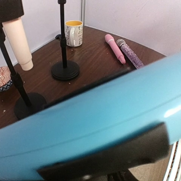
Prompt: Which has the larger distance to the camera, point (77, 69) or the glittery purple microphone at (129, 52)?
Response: The glittery purple microphone at (129, 52) is further away.

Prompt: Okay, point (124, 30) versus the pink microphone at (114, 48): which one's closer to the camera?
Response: The pink microphone at (114, 48) is closest.

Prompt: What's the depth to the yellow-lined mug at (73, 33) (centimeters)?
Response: Maybe 52.6 centimeters.

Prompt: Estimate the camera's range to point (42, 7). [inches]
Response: 20.5 inches.

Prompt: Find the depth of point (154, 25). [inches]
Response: I'd say 25.2 inches.

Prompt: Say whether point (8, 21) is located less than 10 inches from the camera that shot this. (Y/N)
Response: Y

